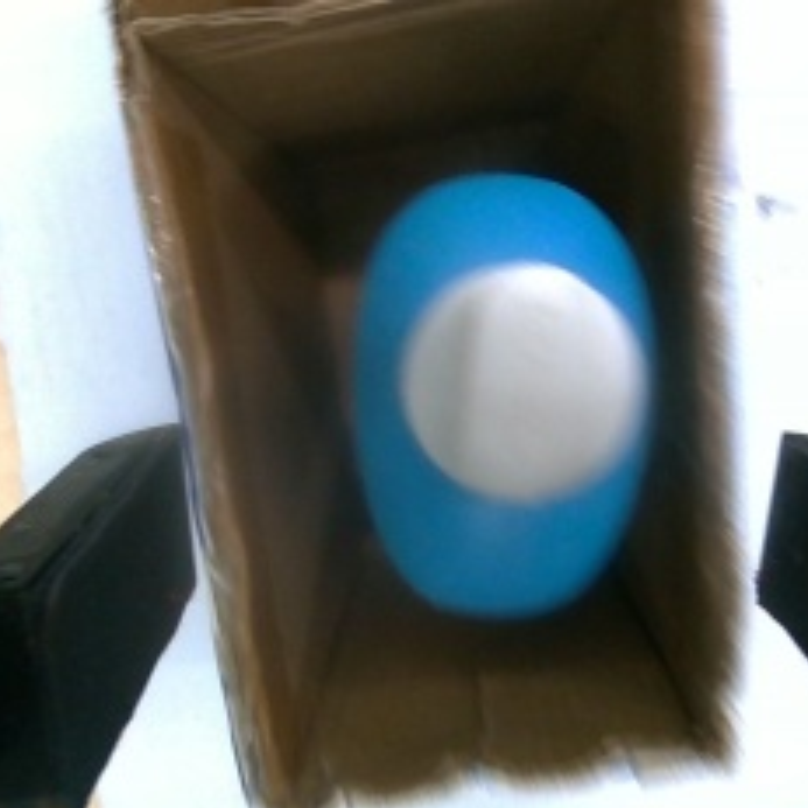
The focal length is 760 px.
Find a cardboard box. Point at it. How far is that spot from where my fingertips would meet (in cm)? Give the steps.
Where the fingertips would meet: pixel (463, 472), depth: about 11.4 cm
Cardboard box: pixel (309, 106), depth: about 19.9 cm
Forward = object depth - fingertip depth = 19.9 - 11.4 = 8.5 cm
Right of the fingertips: about -3.3 cm
Down from the fingertips: about -9.0 cm
Total distance = sqrt(forward^2 + right^2 + down^2) = sqrt(8.5^2 + (-3.3)^2 + (-9.0)^2) = 12.8 cm
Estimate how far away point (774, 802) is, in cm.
32.7
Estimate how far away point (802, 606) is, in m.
0.093
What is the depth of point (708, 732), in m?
0.145
